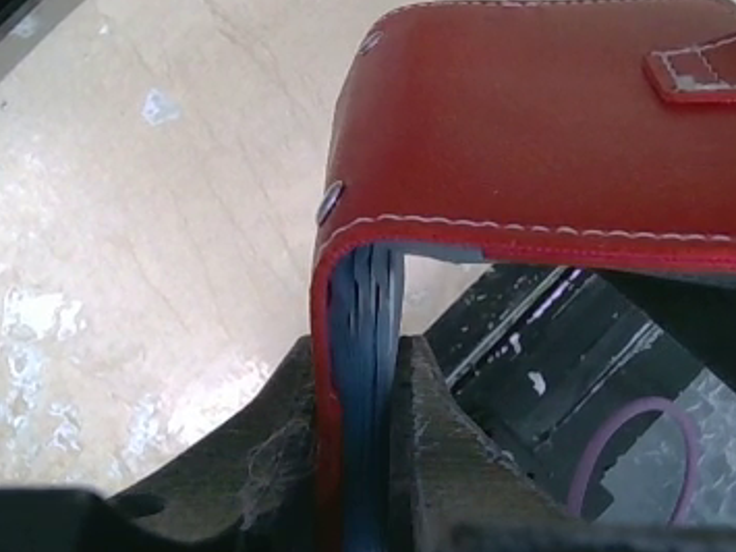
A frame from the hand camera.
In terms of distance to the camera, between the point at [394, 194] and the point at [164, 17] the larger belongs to the point at [164, 17].
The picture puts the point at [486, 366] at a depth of forty-five centimetres.
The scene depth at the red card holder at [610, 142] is eleven centimetres.
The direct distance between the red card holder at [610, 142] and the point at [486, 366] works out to thirty-five centimetres.
